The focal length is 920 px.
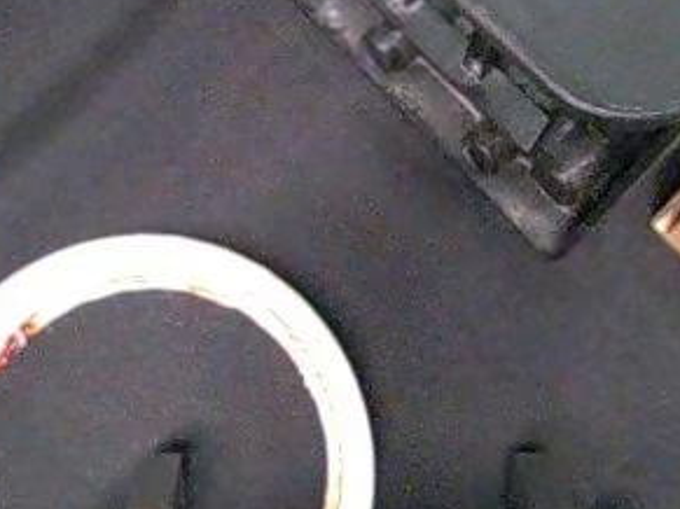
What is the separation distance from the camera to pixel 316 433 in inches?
7.41

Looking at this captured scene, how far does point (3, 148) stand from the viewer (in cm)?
20.7

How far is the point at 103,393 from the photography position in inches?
7.51

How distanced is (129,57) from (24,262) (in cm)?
5.4

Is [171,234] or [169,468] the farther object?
[171,234]

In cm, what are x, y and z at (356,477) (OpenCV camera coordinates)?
(0.3, 4.2, 17.7)

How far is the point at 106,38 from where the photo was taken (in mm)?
216

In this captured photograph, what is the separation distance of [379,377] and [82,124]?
0.088 meters

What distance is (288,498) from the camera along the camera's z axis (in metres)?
0.185

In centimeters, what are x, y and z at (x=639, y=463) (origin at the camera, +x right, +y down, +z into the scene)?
(6.0, 4.2, 18.8)

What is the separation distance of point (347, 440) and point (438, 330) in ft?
0.106

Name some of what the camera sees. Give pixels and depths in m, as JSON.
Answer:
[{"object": "roll", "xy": [129, 468], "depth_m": 0.186}]

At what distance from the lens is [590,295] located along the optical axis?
0.198 metres

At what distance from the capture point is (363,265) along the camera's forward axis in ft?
0.655

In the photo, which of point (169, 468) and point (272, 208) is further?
point (272, 208)

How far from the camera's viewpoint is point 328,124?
0.687ft

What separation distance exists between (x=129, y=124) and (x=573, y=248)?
0.103 metres
